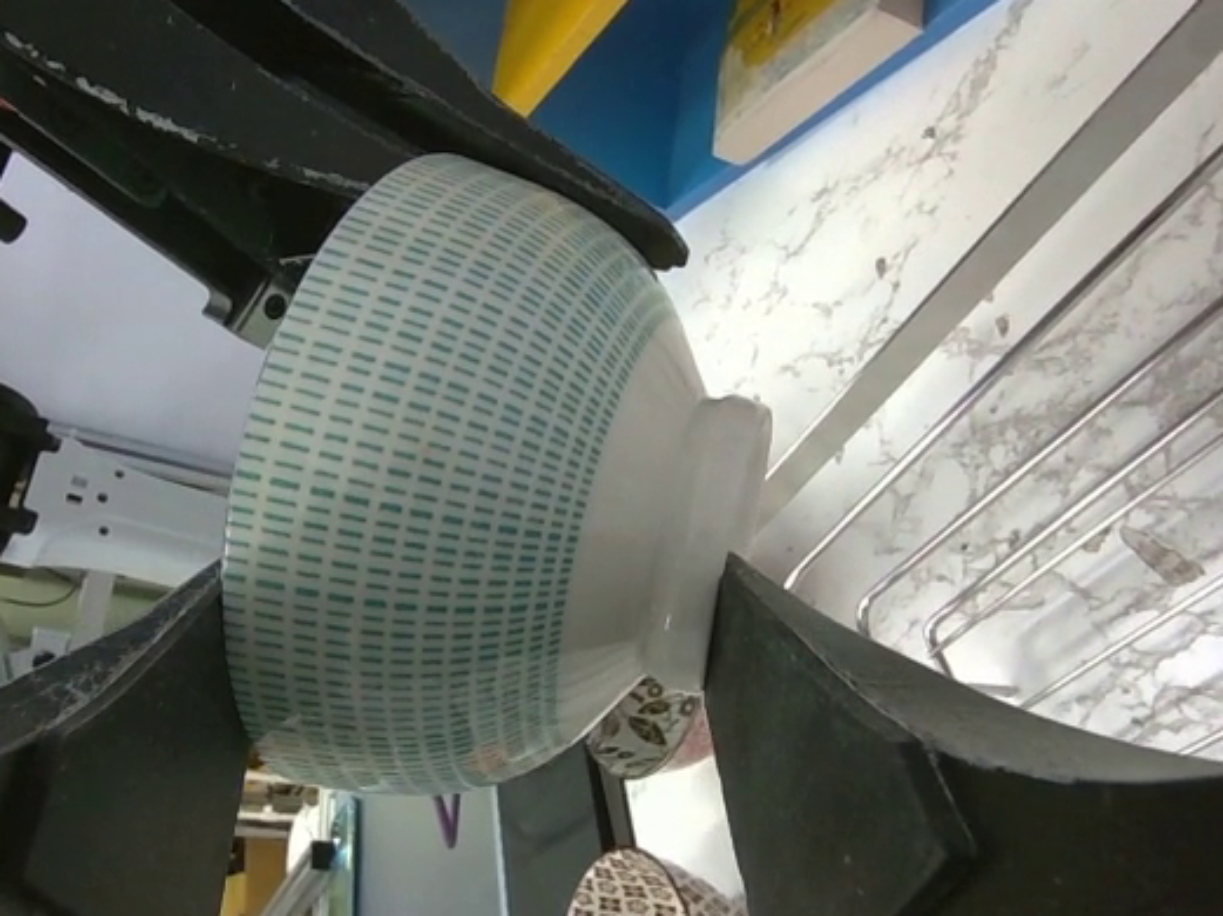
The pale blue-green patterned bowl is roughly 2.7in across.
